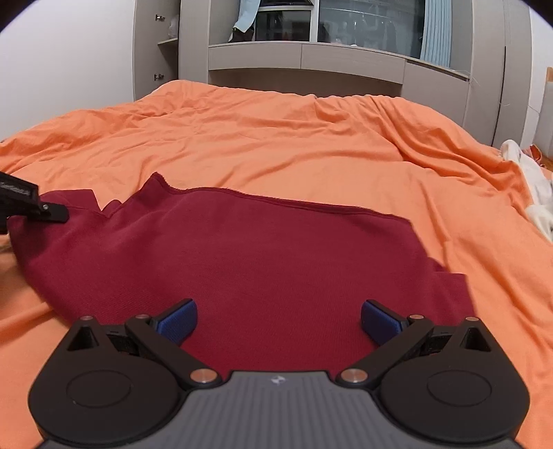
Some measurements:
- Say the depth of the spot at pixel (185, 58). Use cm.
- roughly 151.8 cm
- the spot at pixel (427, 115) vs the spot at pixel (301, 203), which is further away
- the spot at pixel (427, 115)
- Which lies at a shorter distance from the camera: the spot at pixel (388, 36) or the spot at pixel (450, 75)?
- the spot at pixel (450, 75)
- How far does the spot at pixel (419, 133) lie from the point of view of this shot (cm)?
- roughly 62.4 cm
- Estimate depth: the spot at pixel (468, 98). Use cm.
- roughly 115.8 cm
